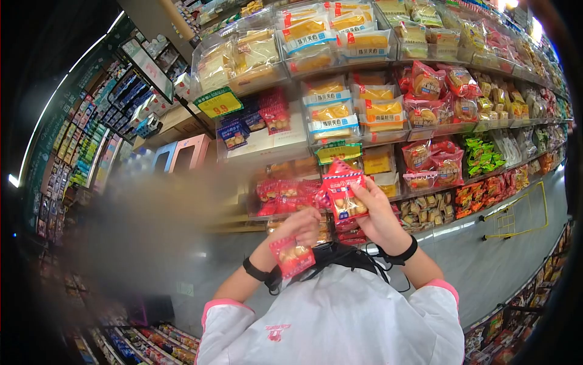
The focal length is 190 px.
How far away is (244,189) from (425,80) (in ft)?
2.383

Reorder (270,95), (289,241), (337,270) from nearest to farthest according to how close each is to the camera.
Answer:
(289,241) → (337,270) → (270,95)

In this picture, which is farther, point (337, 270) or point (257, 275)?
point (337, 270)

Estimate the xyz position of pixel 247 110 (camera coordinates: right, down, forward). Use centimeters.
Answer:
(-16.2, -21.6, 61.0)

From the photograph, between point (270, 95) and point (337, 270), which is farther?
point (270, 95)

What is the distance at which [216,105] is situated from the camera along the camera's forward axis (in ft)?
1.651

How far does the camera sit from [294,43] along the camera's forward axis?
0.382m

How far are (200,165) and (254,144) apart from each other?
0.258m

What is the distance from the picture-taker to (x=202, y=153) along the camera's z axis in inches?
27.56

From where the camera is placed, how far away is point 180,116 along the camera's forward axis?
72.4 cm

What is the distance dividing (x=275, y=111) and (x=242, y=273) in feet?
1.555

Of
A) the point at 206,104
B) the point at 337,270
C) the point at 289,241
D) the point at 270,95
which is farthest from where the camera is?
the point at 270,95

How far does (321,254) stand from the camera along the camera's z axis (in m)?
0.458

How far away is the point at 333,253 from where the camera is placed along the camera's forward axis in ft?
1.467

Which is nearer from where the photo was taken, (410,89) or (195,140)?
(410,89)

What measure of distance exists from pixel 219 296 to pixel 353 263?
0.333 metres

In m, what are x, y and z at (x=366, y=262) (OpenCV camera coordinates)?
(0.193, 0.237, 0.436)

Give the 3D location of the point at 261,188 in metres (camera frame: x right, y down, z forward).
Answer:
(-0.133, 0.061, 0.762)

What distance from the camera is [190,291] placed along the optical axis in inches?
56.39

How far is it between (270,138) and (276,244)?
373 mm

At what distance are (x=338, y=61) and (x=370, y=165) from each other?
14.73 inches

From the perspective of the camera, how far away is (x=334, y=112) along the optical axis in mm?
486

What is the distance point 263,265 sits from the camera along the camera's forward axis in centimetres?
35.0
